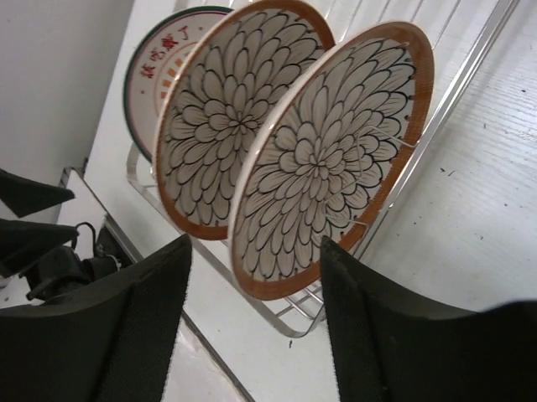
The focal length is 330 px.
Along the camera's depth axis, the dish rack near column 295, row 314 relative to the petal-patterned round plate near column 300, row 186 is farther.
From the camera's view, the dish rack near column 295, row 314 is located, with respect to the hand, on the right.
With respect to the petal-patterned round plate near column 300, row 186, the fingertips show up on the left side of the frame.
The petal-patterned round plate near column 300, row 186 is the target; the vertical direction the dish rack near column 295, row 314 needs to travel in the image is up.
